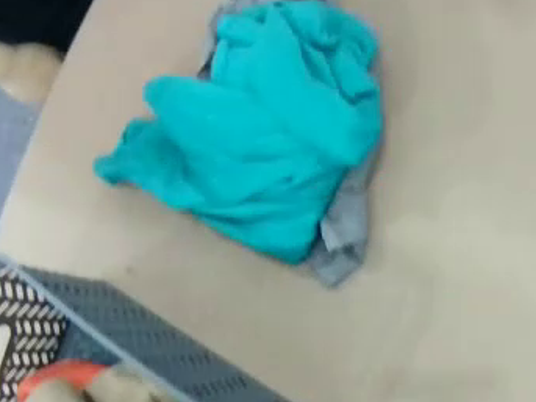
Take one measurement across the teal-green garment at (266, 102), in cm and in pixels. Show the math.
Real span ≈ 18.4 cm
Opposite edges: (197, 215), (327, 5)
Span in the image = sqrt((327 - 197)^2 + (215 - 5)^2) = 247 px
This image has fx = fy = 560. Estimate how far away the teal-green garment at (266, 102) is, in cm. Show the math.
Distance = focal length * real span / span in the image = 560 * 18.4 / 247 = 41.7 cm
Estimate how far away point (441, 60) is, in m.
0.42
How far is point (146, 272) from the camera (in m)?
0.48
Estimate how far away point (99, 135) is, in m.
0.51
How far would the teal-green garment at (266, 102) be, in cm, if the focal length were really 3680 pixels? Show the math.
Distance = focal length * real span / span in the image = 3680 * 18.4 / 247 = 274.1 cm
